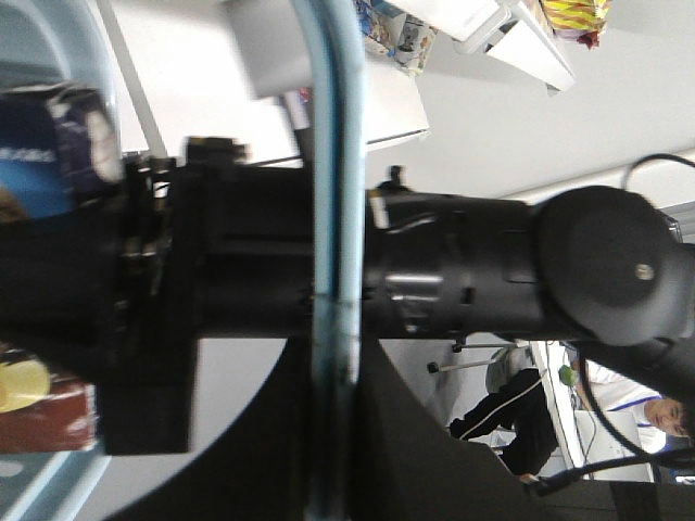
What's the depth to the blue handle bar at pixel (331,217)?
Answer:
100 millimetres.
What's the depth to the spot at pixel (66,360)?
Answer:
162 millimetres.
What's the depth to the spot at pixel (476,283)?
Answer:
192 millimetres.
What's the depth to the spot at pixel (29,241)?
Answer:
155 millimetres.
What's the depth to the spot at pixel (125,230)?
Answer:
163 millimetres.
